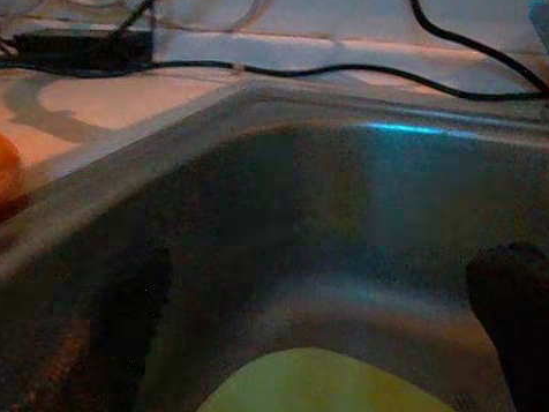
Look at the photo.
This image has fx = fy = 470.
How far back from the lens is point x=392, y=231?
36.8 centimeters.
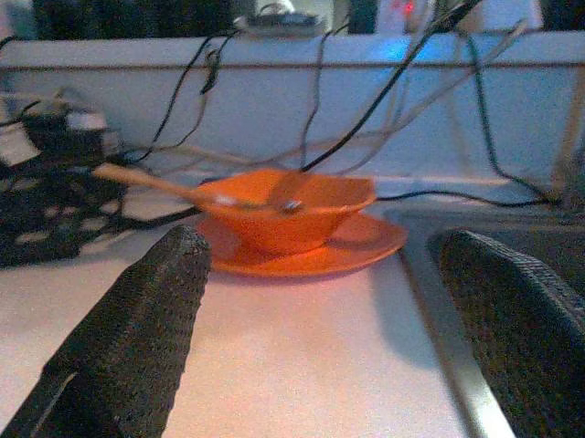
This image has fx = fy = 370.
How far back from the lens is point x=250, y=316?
28.3 centimeters.
